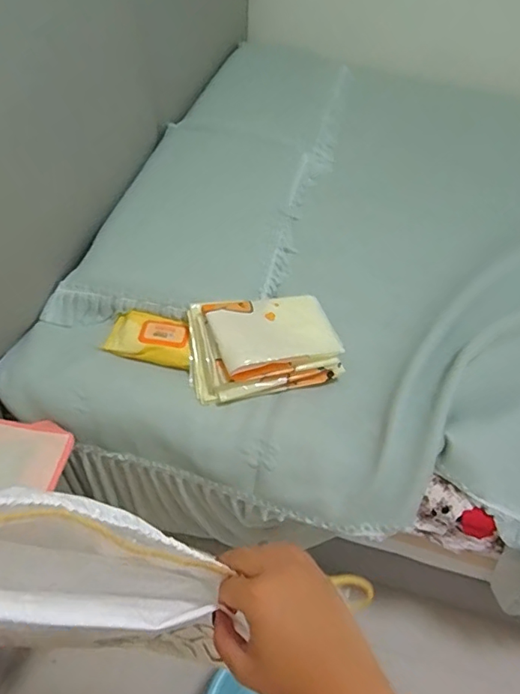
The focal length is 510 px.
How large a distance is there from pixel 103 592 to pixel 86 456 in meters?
0.724

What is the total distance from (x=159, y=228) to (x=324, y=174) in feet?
1.629

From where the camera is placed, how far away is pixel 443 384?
3.300 feet

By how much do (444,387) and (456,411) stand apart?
5.1cm

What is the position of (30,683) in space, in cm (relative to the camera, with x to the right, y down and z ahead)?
(-48.6, 71.3, 107.8)

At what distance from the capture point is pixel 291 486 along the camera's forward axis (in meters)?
0.923

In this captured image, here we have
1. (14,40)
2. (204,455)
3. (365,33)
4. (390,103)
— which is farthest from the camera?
(365,33)

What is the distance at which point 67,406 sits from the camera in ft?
3.189

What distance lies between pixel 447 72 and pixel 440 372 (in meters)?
1.290

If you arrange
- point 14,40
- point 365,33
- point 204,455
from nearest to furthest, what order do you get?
point 14,40
point 204,455
point 365,33

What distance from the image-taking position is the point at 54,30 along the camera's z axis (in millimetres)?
761

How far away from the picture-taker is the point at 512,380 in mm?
1041

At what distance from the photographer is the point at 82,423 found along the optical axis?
3.213 feet

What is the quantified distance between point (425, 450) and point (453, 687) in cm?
75.7

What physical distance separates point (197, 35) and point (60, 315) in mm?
909

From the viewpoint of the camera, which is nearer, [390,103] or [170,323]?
[170,323]

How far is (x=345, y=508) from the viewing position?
35.59 inches

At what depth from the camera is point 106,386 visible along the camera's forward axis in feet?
3.247

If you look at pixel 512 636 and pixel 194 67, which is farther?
pixel 194 67

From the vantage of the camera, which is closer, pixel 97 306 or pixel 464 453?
pixel 464 453

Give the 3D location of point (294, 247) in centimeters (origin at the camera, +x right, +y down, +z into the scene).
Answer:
(8.7, -24.8, 127.3)

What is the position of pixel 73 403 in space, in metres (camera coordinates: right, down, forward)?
(-0.356, 0.108, 0.971)

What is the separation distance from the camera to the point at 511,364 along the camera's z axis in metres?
1.061
